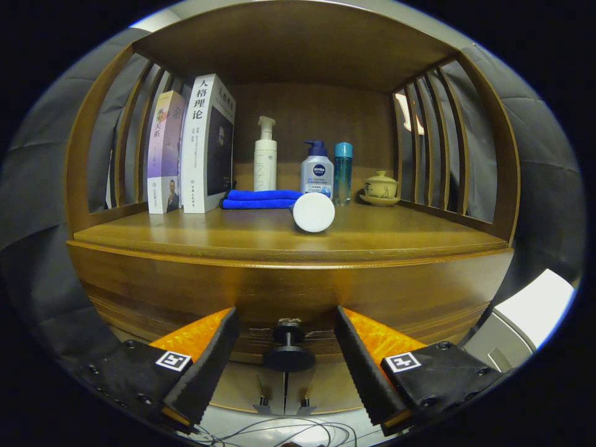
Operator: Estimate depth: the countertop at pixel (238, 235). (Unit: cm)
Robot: In camera coordinates, the countertop at pixel (238, 235) has a depth of 16.4 cm.
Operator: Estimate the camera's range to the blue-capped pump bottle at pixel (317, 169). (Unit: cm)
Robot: From where the picture was taken, the blue-capped pump bottle at pixel (317, 169) is about 35.1 cm away.
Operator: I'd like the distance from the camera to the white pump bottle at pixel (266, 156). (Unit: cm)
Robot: Measured from the camera, the white pump bottle at pixel (266, 156) is 34.8 cm away.
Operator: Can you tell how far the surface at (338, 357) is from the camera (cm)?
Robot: From the viewpoint of this photo, the surface at (338, 357) is 14.4 cm away.
